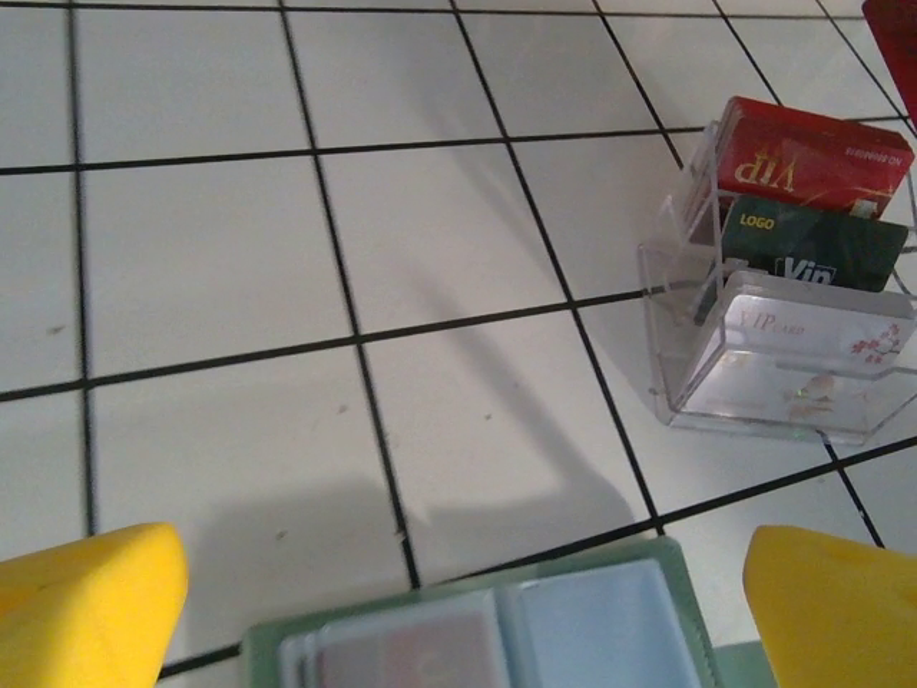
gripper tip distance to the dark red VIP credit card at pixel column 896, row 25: 0.23 m
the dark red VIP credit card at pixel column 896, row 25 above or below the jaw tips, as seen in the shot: above
